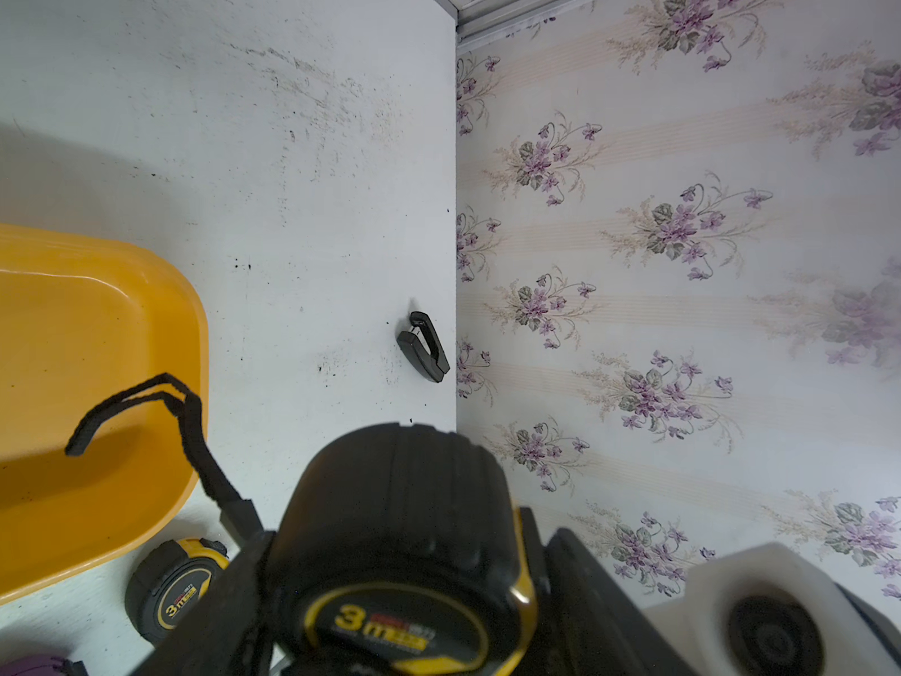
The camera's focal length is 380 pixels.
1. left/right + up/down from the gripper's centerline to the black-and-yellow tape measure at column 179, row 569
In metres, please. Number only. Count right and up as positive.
-0.171, -0.175
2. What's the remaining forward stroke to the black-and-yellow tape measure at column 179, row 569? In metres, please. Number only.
0.108
